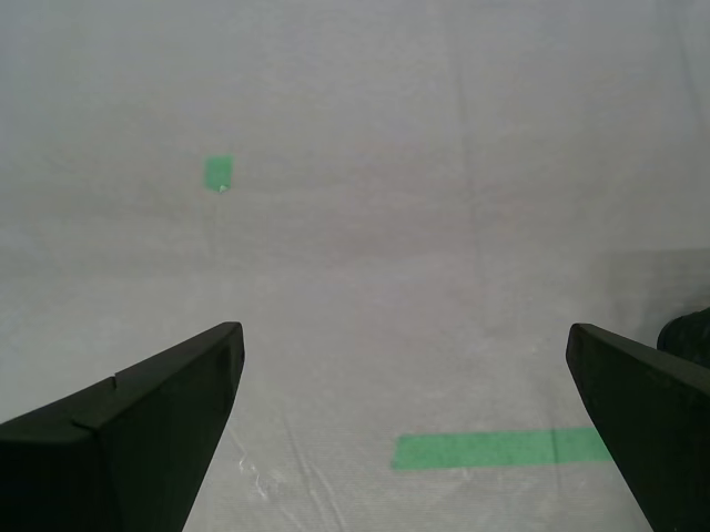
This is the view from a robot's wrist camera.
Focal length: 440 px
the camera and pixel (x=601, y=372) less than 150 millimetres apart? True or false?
true

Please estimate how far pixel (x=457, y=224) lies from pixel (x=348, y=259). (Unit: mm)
~77 millimetres

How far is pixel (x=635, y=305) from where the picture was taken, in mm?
Its depth is about 278 millimetres.

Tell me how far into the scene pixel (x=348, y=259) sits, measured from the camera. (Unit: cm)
28.5 centimetres.

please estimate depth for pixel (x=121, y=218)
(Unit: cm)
Roughly 29.2 centimetres.

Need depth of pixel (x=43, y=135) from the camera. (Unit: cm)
About 30.9 centimetres.

